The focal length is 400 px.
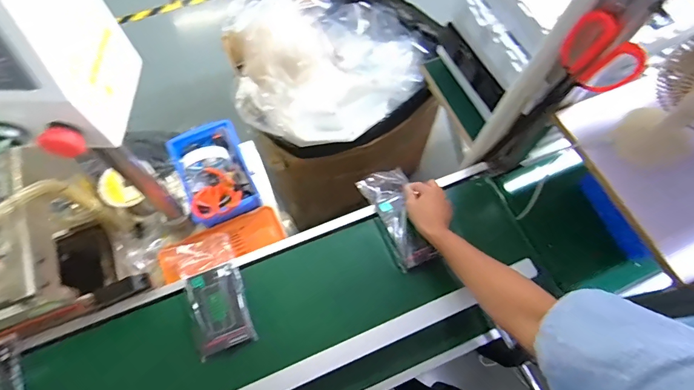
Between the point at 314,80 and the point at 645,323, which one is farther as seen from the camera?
the point at 314,80

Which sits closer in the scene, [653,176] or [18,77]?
[18,77]

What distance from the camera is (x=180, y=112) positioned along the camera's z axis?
1.99 metres

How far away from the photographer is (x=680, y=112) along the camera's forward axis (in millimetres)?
558

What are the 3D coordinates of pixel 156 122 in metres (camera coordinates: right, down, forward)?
(-0.941, -0.358, 1.969)

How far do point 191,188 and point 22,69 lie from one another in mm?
474

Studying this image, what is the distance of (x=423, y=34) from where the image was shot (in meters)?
1.16

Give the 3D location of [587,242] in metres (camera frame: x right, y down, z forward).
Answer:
(0.462, 0.092, 0.767)

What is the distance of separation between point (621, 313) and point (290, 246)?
50.2 centimetres

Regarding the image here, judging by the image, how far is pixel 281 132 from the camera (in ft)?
3.48

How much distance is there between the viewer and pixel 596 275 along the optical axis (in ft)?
2.56

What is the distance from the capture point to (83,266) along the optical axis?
92.2 centimetres

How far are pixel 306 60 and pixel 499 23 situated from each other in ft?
1.80

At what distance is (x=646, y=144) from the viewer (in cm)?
62.4

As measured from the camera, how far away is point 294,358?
2.543ft

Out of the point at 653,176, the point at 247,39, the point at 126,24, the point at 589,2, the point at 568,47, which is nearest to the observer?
the point at 589,2

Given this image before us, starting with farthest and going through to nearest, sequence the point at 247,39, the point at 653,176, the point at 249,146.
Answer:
the point at 247,39, the point at 249,146, the point at 653,176

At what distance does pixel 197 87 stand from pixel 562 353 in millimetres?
1945

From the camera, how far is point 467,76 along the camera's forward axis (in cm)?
86.2

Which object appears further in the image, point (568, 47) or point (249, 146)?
point (249, 146)

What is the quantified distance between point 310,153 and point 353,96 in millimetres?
219

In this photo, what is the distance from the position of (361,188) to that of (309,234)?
0.13 meters

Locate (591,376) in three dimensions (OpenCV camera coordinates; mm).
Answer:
(220, 163, 358)
